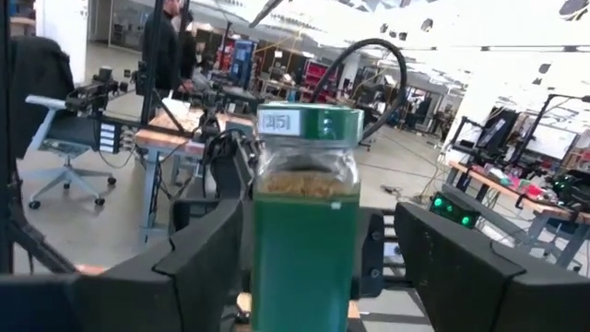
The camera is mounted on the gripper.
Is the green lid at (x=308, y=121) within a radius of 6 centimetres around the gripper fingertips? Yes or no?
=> Yes
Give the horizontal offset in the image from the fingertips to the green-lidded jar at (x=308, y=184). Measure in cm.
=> Just about 0.5 centimetres to the left.
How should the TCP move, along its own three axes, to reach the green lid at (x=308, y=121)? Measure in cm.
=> It's 0.5 centimetres to the left, 3.3 centimetres up and 0.6 centimetres forward in the gripper's frame.
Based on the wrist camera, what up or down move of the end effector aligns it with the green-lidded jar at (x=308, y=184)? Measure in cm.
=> 1.2 centimetres up relative to the gripper axis.
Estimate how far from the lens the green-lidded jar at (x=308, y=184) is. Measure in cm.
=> Around 10.4 centimetres.
